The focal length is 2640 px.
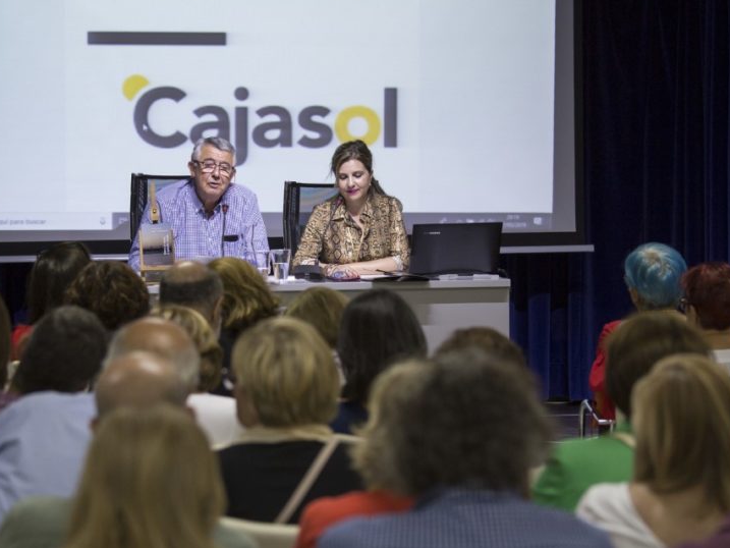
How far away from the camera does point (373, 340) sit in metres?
6.40

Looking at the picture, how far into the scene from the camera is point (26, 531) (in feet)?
13.8

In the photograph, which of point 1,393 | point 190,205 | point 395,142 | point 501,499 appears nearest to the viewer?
point 501,499

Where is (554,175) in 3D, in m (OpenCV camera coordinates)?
(1.10, -0.57, 15.41)

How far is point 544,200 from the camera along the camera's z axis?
606 inches

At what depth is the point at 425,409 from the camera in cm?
375

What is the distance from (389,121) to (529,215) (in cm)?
103

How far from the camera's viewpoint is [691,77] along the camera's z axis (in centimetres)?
1678

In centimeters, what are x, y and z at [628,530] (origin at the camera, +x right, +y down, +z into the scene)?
(44, 43, 441)

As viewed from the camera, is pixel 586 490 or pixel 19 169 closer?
pixel 586 490

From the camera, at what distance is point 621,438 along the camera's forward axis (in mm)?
5124

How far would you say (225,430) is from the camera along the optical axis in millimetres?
6231

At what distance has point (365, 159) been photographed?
12.4m

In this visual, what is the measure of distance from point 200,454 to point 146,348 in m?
1.95

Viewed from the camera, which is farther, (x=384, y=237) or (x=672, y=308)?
(x=384, y=237)

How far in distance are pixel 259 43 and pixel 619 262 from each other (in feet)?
10.6

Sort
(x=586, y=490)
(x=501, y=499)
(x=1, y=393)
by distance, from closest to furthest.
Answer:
(x=501, y=499)
(x=586, y=490)
(x=1, y=393)

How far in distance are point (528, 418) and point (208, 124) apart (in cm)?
1116

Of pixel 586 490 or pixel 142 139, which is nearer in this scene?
pixel 586 490

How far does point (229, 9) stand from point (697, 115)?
3555mm

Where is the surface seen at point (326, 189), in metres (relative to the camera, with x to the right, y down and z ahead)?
(-0.19, -0.40, 12.74)

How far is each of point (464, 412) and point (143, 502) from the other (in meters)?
0.61

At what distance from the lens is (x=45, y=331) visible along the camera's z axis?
569 centimetres
